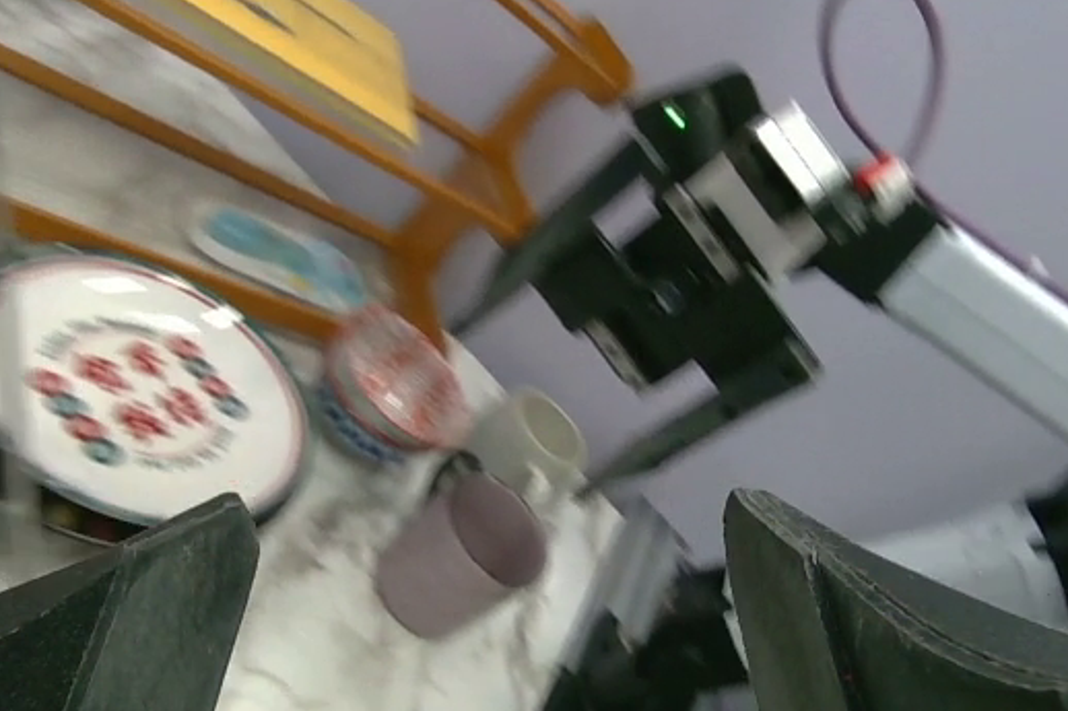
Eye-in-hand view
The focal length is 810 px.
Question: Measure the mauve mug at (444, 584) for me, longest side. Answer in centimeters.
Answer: 11.7 centimeters

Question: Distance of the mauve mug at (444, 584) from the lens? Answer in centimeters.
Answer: 51.2 centimeters

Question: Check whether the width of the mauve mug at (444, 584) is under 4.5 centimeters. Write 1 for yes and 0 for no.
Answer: 0

